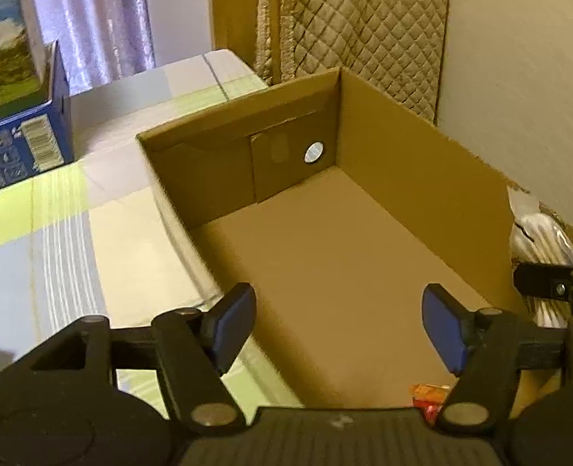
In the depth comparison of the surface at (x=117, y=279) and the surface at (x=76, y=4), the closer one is the surface at (x=117, y=279).
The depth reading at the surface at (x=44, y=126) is 45.0 centimeters.
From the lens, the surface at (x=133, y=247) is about 41.9 centimeters away.
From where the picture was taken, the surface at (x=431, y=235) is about 39.2 centimeters away.
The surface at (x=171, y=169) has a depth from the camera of 36.4 centimeters.
